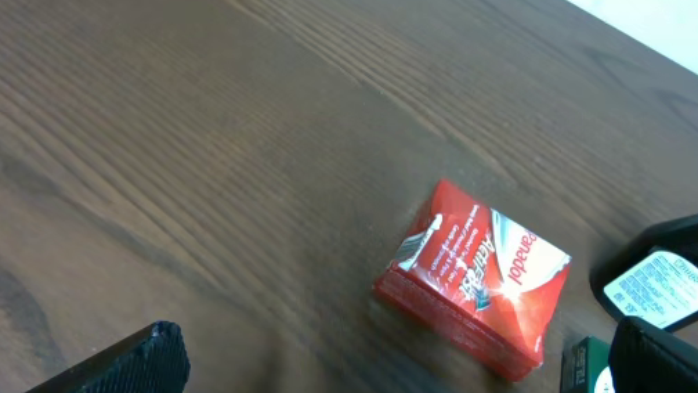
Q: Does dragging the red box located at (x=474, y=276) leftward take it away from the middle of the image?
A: No.
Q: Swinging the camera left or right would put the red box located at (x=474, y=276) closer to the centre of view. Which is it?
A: Right.
